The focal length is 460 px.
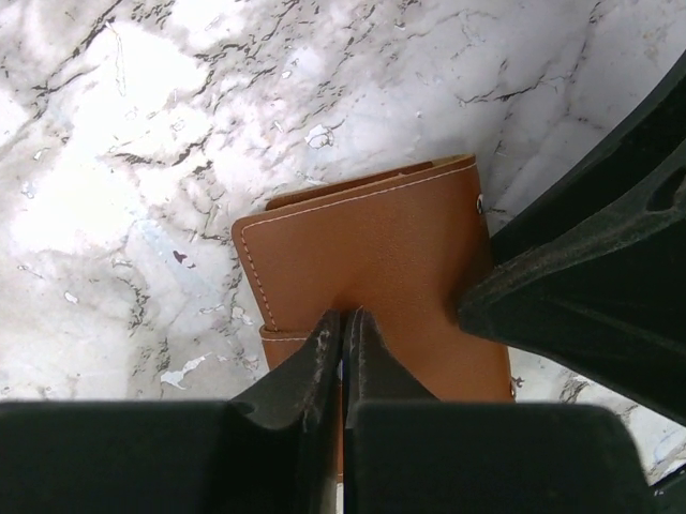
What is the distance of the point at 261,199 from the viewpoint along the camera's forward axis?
0.156 meters

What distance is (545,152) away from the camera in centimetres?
15.8

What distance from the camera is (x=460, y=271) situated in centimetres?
14.9

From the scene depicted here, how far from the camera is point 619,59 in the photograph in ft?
0.496

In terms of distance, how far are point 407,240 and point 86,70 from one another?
0.109m

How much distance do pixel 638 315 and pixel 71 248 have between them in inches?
6.62

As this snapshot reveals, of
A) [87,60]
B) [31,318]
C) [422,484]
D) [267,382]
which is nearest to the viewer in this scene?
[422,484]

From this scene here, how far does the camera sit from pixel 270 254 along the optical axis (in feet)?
0.479

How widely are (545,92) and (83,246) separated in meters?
0.162

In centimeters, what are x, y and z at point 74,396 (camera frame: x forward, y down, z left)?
(17.1, 5.0, 9.6)

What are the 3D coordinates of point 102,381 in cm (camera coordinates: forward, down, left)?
(17.1, 4.5, 8.6)

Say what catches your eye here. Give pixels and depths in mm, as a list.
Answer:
- card holder [385,245]: 144 mm

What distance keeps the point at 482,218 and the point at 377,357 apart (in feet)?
0.234

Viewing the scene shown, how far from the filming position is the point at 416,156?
15.6 centimetres

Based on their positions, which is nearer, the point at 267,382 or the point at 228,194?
the point at 267,382

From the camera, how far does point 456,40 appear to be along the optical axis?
0.480 ft

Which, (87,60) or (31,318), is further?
(31,318)

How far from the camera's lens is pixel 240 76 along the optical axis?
145 mm
